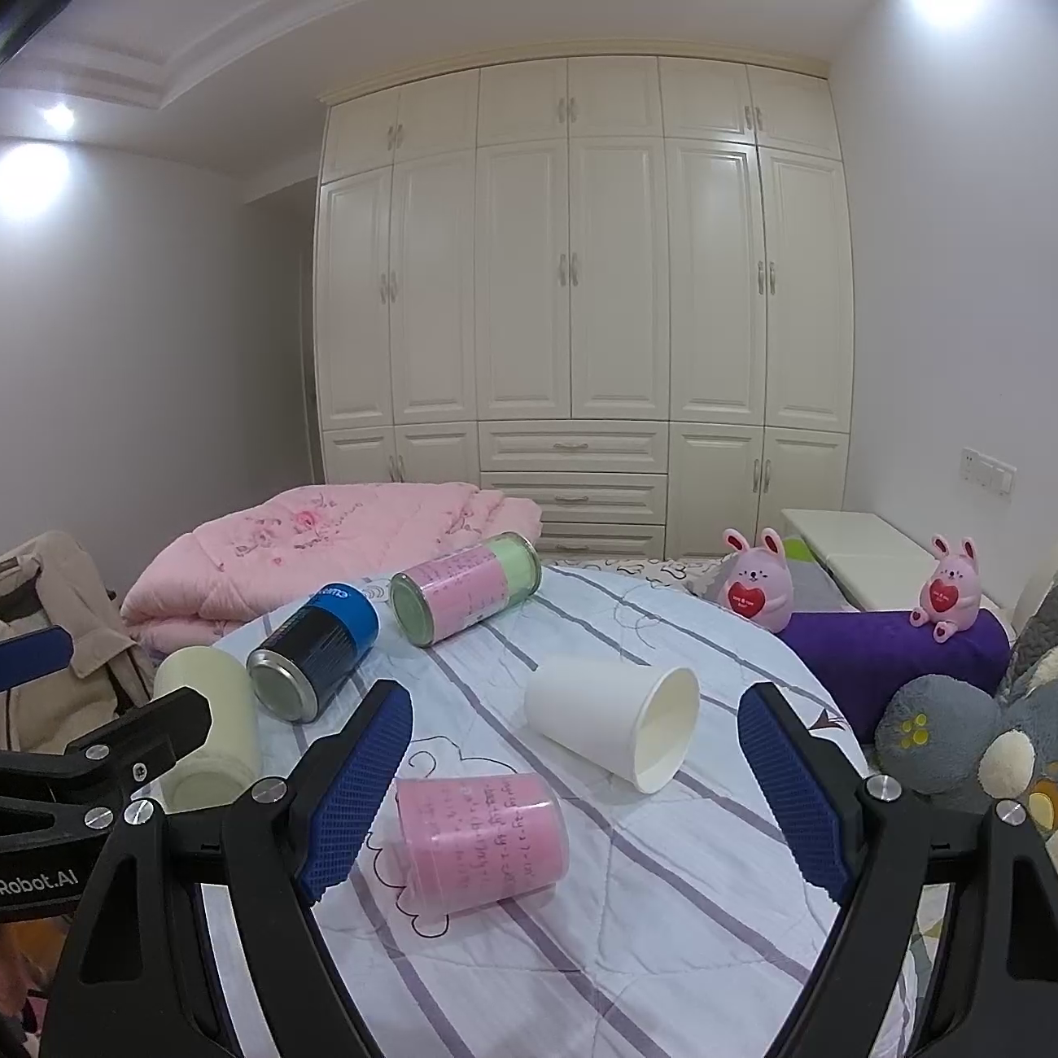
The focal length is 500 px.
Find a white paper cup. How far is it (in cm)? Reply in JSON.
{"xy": [611, 721], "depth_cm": 25.0}
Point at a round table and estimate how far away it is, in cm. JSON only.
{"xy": [664, 937], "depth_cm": 17.2}
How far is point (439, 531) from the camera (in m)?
1.270
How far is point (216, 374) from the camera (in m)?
2.395
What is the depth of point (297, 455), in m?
3.341
